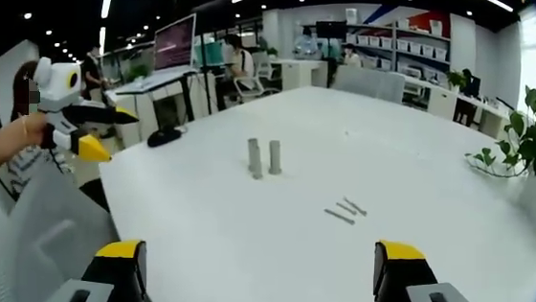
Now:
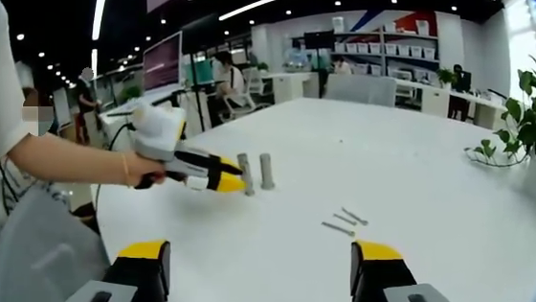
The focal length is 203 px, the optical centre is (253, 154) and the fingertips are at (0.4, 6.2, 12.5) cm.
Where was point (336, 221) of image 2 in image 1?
[338, 209]
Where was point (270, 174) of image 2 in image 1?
[278, 159]
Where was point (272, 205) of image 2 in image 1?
[279, 190]
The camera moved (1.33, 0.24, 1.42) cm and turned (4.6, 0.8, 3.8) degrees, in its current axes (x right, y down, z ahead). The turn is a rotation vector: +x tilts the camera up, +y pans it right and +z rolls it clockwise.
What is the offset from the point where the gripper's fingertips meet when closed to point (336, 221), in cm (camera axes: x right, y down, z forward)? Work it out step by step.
Match in image 1: (338, 209)
Lens distortion: too large to triangulate
Estimated depth ≈ 27.0 cm
Right of the camera ≈ 12.2 cm
Down from the camera ≈ 9.8 cm
From the fingertips = (right, down, depth) - fingertips = (12.2, 9.8, 27.0) - (0.4, 6.2, 12.5) = (11.8, 3.6, 14.5) cm
Between the fingers? no
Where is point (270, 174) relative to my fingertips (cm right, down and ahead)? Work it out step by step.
Match in image 1: (278, 159)
Lens distortion: small
Without the rotation = (278, 159) rotated by (-4.6, -0.8, -3.8) degrees = (276, 174)
Disparity in x = 276 - 270 = 6 px, too small to triangulate
Estimated depth ≈ 36.4 cm
Right of the camera = (x - centre x) · depth / focal length = (270 - 253) · 36.4 / 203 = 3.0 cm
Down from the camera = (y - centre y) · depth / focal length = (174 - 154) · 36.4 / 203 = 3.6 cm
From the fingertips = (right, down, depth) - fingertips = (3.0, 3.6, 36.4) - (0.4, 6.2, 12.5) = (2.6, -2.6, 23.9) cm
Between the fingers? no
